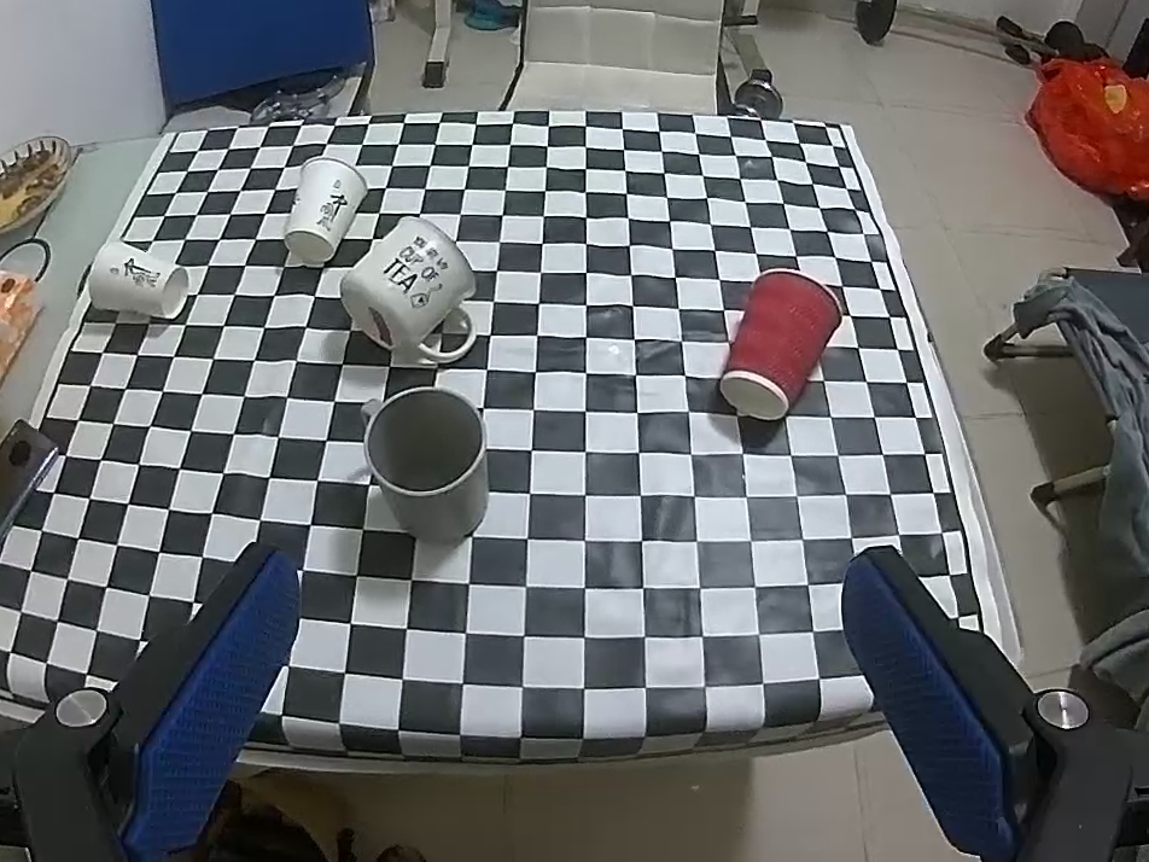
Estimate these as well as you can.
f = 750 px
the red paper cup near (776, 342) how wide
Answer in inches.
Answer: about 3.2 inches
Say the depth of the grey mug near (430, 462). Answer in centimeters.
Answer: about 55.7 centimeters
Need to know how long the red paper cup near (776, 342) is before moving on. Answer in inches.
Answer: about 5.3 inches
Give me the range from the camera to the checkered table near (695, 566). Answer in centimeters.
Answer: about 56.3 centimeters
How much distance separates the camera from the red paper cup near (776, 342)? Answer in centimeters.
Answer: about 61.3 centimeters
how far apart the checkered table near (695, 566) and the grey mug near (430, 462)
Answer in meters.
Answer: about 0.221 meters
